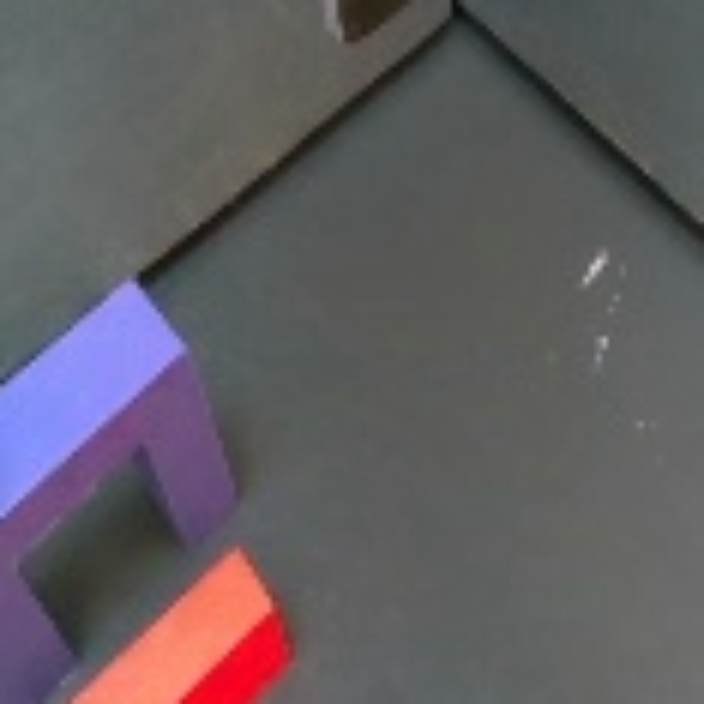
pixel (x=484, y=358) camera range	35 cm
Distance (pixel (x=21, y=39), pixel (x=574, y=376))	22 cm
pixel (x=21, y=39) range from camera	36 cm
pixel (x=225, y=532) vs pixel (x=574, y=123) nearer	pixel (x=225, y=532)
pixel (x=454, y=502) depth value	33 cm
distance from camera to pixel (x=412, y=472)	34 cm
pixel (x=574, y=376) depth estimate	34 cm
